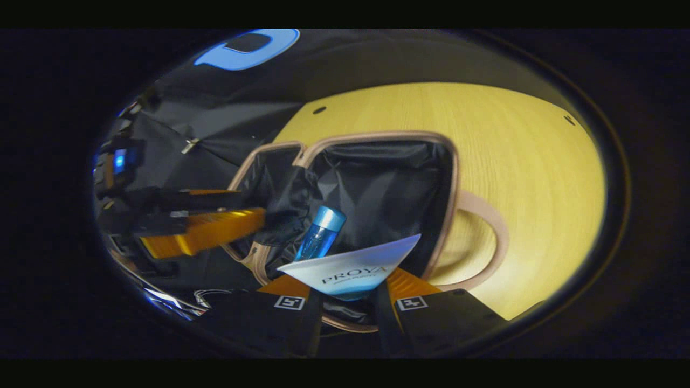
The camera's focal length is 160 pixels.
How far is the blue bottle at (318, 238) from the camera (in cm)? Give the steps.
True size: about 4.3 cm
Opposite edges: (306, 232), (332, 245)
Apparent size = sqrt((332 - 306)^2 + (245 - 232)^2) = 29 px
Depth = focal length * true size / apparent size = 160 * 4.3 / 29 = 23.7 cm
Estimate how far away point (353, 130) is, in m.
0.361
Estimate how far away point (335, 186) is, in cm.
28.3
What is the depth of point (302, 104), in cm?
47.4
